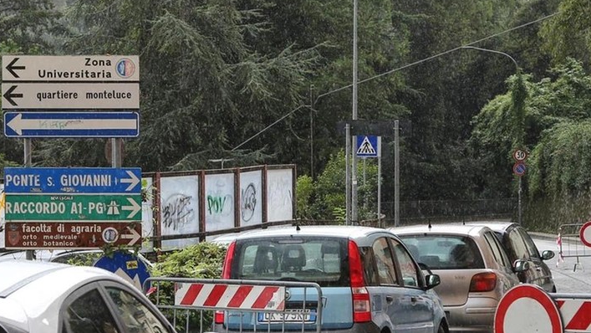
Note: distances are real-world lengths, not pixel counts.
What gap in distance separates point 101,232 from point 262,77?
115 ft

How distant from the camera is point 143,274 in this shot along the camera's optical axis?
1456 centimetres

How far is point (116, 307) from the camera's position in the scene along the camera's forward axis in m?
5.54

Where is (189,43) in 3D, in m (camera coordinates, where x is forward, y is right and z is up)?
(46.96, -3.42, 3.96)

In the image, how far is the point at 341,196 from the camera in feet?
183

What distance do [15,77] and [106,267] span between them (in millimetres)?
2464

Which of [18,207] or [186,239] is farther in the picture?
[186,239]

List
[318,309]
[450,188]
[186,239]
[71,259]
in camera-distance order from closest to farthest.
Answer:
[318,309] < [71,259] < [186,239] < [450,188]

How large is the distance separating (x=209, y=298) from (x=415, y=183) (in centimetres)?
6602

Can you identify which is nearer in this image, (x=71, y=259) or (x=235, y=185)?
(x=71, y=259)

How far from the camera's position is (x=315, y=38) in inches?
2652

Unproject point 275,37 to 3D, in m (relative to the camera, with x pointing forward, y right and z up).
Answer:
(66.13, -0.91, 5.85)

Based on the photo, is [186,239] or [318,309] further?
[186,239]

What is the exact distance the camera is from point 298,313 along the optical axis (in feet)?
40.4

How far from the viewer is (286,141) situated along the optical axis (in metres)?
58.3

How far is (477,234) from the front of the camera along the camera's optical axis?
16.6 m

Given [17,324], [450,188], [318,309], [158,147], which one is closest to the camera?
[17,324]

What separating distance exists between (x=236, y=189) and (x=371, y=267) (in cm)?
1991

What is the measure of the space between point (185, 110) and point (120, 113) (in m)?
34.4

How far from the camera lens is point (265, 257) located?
12.9 metres

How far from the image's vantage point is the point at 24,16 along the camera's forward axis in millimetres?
74251

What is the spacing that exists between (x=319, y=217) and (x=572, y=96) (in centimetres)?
2402

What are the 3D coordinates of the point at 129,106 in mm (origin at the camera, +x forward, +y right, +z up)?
(15102, -1722, 623)
